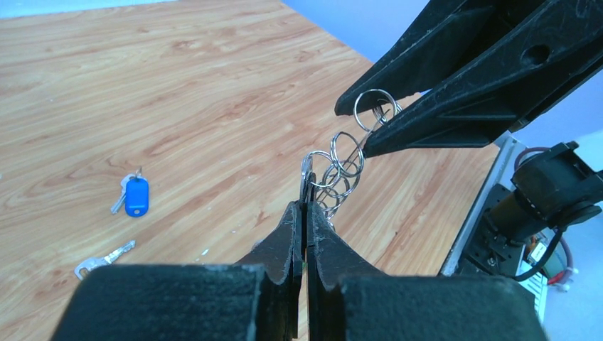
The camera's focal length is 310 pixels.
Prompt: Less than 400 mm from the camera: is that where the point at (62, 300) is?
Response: Yes.

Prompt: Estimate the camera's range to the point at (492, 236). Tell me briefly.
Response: It's about 442 mm away.

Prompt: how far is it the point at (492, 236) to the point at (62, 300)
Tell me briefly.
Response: approx 510 mm

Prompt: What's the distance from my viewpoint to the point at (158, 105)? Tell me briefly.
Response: Depth: 434 mm.

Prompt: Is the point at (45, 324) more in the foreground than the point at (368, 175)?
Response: Yes.

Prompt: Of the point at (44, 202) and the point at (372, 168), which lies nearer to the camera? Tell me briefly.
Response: The point at (44, 202) is the nearer one.

